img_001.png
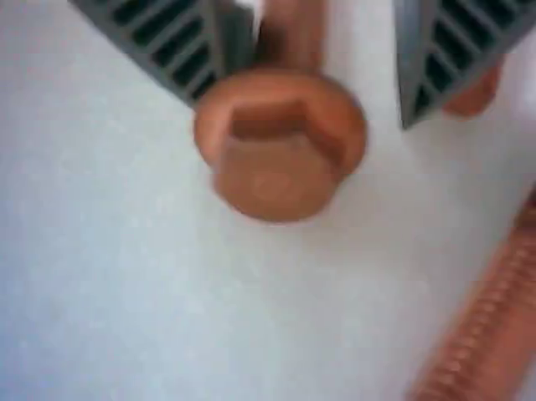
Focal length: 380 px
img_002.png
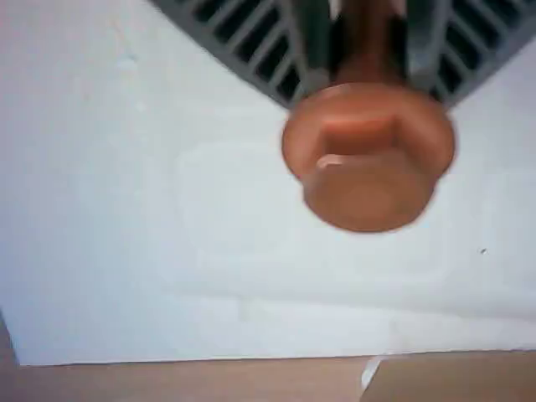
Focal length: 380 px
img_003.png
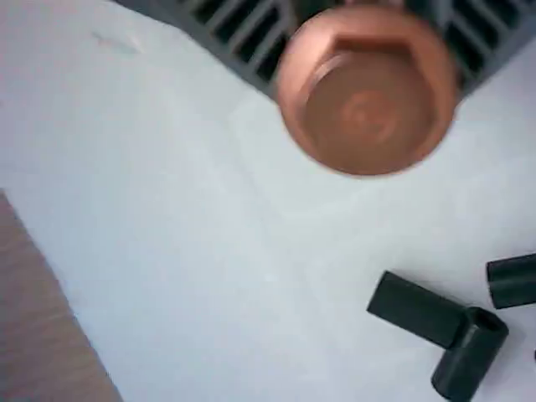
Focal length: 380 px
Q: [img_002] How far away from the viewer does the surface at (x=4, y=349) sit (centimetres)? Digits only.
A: 24.6
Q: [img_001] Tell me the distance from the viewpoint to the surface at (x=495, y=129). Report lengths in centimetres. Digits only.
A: 9.6
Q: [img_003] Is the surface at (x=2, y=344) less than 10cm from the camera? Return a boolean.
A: False
